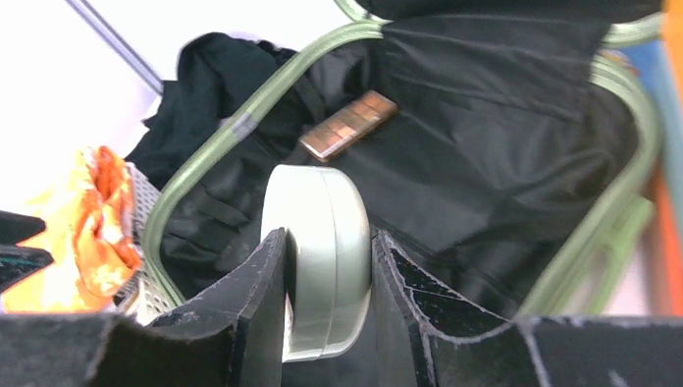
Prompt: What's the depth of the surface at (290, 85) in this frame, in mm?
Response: 555 mm.

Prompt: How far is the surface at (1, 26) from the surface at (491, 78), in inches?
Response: 31.3 in.

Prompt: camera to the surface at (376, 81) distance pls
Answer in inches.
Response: 22.7 in.

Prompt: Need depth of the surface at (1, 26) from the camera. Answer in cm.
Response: 70.2 cm.

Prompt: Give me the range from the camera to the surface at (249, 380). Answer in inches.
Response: 2.5 in.

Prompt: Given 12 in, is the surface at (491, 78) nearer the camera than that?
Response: No.

